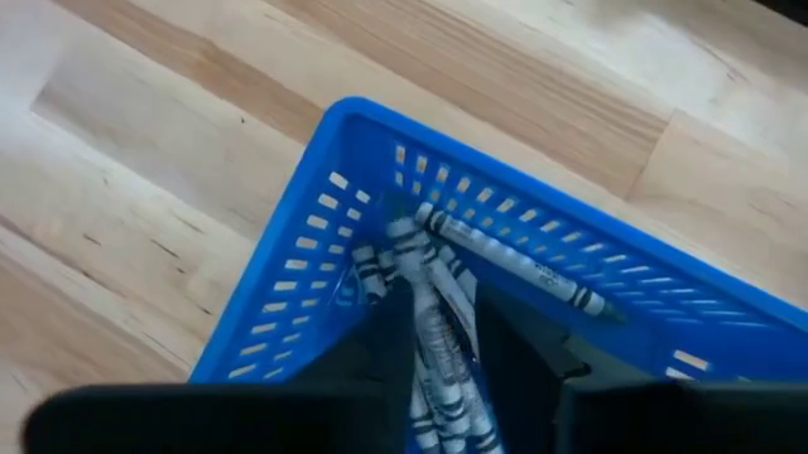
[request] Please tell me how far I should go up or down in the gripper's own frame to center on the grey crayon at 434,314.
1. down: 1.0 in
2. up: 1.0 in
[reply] 1
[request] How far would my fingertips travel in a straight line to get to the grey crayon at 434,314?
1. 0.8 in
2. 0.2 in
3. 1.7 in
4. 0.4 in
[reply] 3
